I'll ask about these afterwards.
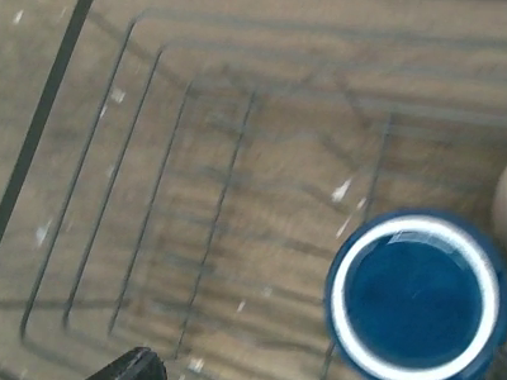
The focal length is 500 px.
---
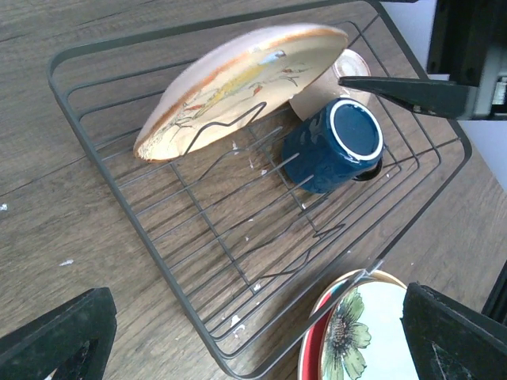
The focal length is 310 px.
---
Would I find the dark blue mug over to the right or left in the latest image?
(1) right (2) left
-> 1
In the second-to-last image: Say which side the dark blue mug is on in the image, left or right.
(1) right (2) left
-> 1
